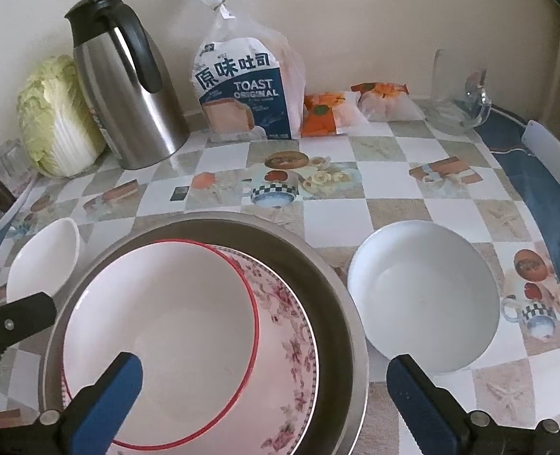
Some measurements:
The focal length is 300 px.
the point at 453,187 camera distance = 0.305 metres.
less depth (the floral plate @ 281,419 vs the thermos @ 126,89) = The floral plate.
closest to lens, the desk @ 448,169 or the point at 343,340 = The point at 343,340.
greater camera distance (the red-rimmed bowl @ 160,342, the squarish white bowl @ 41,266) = The squarish white bowl.
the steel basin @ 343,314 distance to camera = 0.163 metres.
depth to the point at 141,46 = 0.258 metres.
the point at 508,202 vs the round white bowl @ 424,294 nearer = The round white bowl @ 424,294.
